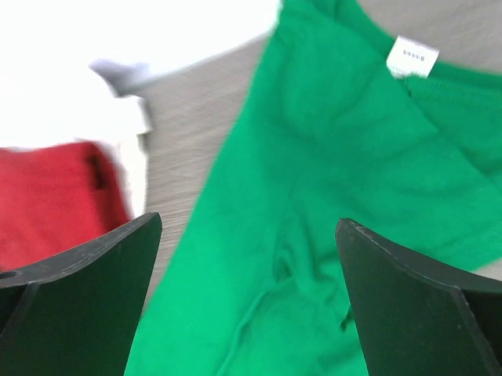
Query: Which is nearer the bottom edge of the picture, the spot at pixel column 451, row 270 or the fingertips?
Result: The spot at pixel column 451, row 270 is nearer the bottom of the picture than the fingertips.
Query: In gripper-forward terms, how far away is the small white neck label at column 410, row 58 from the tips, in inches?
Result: About 6 in, forward only.
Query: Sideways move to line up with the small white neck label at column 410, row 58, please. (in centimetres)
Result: Roughly 12 cm to the right.
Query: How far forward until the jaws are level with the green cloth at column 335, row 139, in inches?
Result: Roughly 4 in ahead of the tips.
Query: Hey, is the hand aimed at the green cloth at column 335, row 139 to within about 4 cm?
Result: No
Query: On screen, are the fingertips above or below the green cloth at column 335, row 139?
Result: In the picture, the fingertips are below the green cloth at column 335, row 139.
